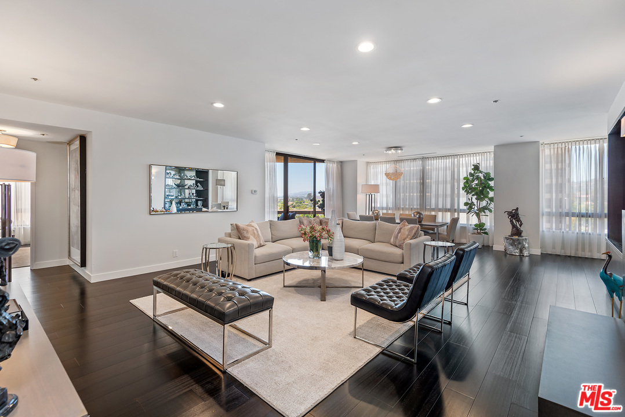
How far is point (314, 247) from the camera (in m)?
4.215
